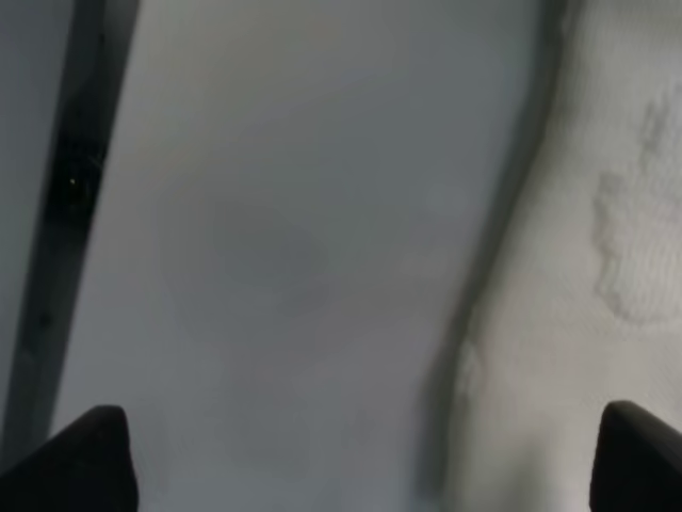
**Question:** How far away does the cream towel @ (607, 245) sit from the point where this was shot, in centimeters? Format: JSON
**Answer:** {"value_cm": 13.0}

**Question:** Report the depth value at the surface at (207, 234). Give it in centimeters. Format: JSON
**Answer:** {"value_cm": 13.6}

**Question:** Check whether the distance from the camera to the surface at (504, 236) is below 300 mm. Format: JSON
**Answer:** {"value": true}

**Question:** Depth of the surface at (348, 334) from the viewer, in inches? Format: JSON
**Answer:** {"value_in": 5.5}

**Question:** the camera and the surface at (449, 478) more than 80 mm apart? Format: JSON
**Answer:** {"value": true}

